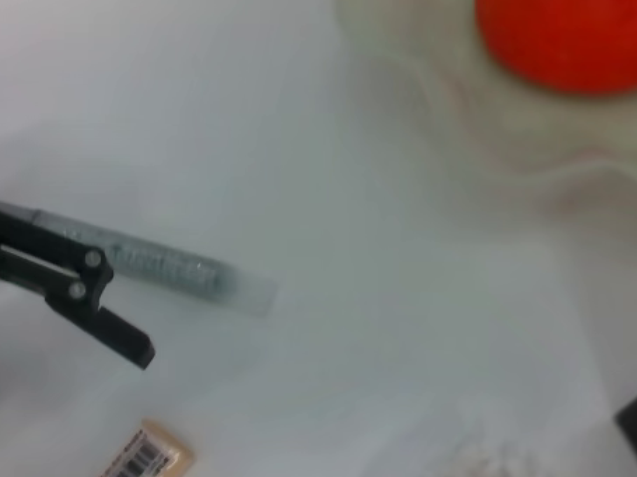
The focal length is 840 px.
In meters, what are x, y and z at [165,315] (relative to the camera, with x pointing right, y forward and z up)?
(-0.059, 0.325, -0.030)

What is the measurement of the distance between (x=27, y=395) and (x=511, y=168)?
0.670ft

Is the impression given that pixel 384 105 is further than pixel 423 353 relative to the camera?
Yes

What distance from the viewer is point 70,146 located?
0.358 m

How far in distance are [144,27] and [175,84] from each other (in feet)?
0.110

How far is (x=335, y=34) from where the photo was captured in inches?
14.34

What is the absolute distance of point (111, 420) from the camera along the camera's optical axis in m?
0.312

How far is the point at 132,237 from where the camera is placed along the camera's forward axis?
32.8 cm

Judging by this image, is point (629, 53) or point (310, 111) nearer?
point (629, 53)

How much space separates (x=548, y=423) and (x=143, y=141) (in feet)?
0.639

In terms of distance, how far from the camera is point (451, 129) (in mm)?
341

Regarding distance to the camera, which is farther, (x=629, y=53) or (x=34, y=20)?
(x=34, y=20)

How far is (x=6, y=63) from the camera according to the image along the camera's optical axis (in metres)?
0.377

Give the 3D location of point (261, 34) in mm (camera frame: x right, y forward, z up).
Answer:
(-25, 368, 88)

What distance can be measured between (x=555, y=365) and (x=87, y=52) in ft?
0.772

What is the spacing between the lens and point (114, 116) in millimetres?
361

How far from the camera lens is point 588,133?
0.331 metres
